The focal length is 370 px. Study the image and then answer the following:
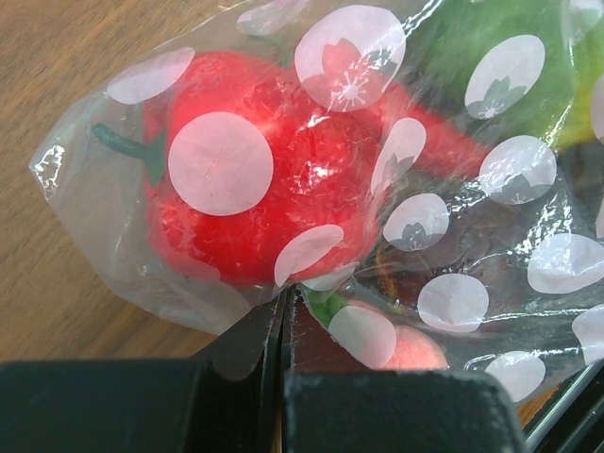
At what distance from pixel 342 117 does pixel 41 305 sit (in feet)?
0.47

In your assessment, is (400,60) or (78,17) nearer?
(400,60)

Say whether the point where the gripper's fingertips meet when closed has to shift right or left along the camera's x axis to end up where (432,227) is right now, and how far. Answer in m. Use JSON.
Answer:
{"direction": "right", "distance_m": 0.054}

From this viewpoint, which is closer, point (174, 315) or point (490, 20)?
point (490, 20)

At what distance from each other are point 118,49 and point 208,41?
0.115 feet

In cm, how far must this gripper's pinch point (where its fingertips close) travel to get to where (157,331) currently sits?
6.6

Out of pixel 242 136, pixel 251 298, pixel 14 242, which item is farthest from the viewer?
pixel 14 242

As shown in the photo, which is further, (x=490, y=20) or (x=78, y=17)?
(x=78, y=17)

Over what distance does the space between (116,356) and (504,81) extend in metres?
0.19

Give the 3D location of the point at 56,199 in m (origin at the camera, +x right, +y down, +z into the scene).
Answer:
(-0.101, -0.012, 0.146)

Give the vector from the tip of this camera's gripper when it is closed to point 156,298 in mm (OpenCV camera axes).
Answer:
(-55, 4, 3)

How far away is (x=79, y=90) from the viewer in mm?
143

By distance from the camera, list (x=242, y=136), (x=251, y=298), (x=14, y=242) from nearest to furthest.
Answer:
(x=242, y=136) → (x=251, y=298) → (x=14, y=242)

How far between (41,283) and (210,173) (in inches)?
4.07

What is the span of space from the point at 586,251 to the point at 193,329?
0.531ft

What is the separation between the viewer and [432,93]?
0.391 ft

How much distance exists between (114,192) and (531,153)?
0.513 ft

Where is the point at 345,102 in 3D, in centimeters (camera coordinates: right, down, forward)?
(1.1, -3.7, 10.8)

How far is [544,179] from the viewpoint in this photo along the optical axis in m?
0.13

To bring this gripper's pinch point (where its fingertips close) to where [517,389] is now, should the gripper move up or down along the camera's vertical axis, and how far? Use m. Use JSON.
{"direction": "down", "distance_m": 0.031}

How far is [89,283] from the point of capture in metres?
0.15

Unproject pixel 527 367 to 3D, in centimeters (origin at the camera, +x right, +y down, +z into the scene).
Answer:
(7.6, 4.8, 12.6)

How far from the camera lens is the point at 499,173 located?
0.432 ft

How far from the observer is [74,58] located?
0.14m

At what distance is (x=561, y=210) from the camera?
0.433ft

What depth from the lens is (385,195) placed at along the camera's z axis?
0.411 ft

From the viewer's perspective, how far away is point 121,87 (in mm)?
120
